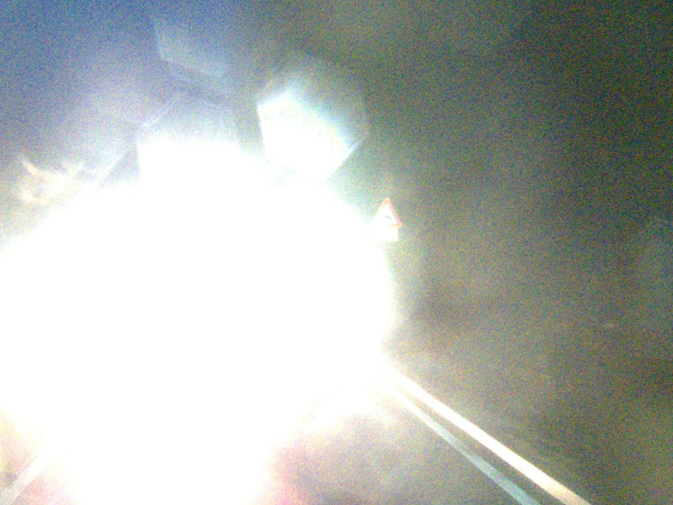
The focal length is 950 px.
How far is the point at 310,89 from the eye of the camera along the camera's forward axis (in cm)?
3340

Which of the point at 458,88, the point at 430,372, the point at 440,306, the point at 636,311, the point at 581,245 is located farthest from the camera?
the point at 458,88

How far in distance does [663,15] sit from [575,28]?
4552 mm

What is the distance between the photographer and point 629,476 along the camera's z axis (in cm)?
770

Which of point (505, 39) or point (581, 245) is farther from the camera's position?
point (505, 39)

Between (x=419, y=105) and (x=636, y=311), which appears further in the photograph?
(x=419, y=105)

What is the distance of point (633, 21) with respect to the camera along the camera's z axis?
15017mm

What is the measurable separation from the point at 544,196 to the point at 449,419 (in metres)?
9.07

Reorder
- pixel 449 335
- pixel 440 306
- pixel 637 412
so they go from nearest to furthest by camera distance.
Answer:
pixel 637 412
pixel 449 335
pixel 440 306

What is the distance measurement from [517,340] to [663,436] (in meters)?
6.30

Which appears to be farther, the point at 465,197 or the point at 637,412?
the point at 465,197

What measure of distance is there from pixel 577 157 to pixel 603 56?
3.59m

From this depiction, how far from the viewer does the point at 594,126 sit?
52.1 ft

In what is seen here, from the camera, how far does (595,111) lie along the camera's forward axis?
56.4 ft

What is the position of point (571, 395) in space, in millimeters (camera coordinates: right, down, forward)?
(2703, 1573, 11212)

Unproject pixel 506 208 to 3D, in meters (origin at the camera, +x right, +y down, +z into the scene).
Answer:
(3.65, -0.89, 20.79)

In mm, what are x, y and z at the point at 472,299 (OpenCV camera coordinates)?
(2887, 961, 20543)

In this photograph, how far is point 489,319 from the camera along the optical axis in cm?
1683

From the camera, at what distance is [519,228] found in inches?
765

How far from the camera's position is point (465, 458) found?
8210 mm

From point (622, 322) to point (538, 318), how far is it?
8.48ft

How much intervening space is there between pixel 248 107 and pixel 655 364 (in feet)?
114

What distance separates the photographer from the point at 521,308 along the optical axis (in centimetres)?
1679
